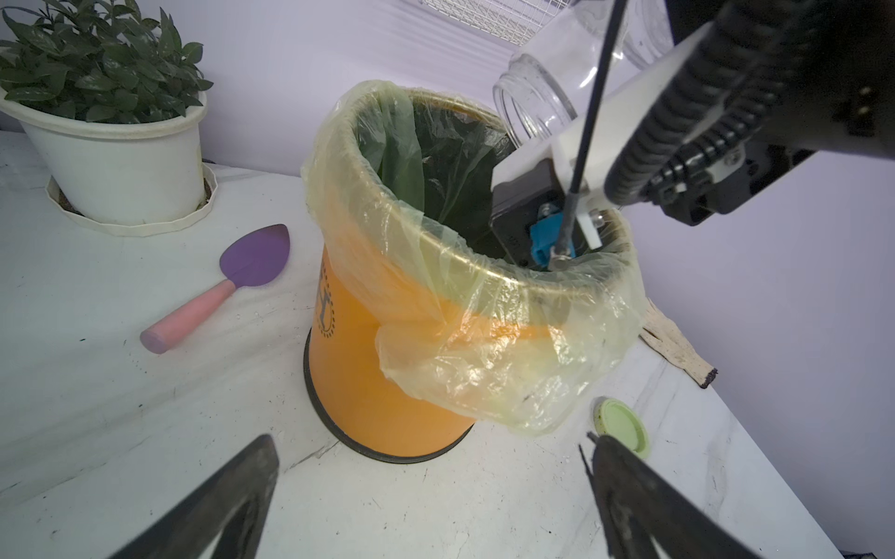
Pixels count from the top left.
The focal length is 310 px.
Q1. From the fingertips, how far forward (along the gripper axis) is the pink handle near 217,290? (in inches) A rough figure will do. Don't use digits.
A1. Ten inches

Q2. So is the pink handle near 217,290 left of the fingers, or right of them?
A2. Left

